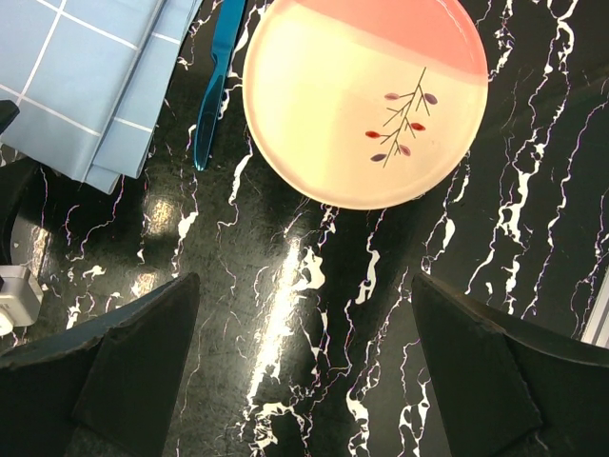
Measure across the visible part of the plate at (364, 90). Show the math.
Physical size: about 20.7 cm
Edge pixels: (245, 104), (484, 104)
Size in pixels = 484 - 245 = 239 px
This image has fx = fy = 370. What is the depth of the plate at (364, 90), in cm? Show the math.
Depth = focal length * physical size / size in pixels = 370 * 20.7 / 239 = 32.0 cm
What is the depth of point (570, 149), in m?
0.33
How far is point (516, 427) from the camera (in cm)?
7.6
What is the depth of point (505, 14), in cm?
32.3
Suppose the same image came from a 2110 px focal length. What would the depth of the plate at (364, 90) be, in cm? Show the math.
Depth = focal length * physical size / size in pixels = 2110 * 20.7 / 239 = 182.7 cm
